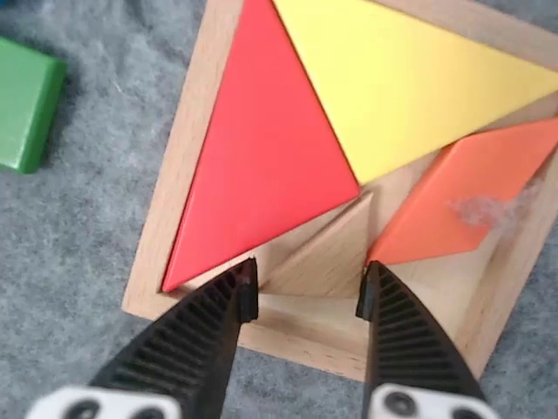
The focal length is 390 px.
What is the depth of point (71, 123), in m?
0.125
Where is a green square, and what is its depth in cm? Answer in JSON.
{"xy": [27, 113], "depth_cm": 11.5}
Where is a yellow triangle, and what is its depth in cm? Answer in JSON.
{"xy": [401, 78], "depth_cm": 11.5}
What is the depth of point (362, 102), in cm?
11.6
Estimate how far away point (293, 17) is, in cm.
11.1
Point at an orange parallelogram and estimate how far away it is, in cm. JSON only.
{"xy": [462, 188], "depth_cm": 12.4}
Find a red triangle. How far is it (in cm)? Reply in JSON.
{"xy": [261, 167], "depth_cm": 11.9}
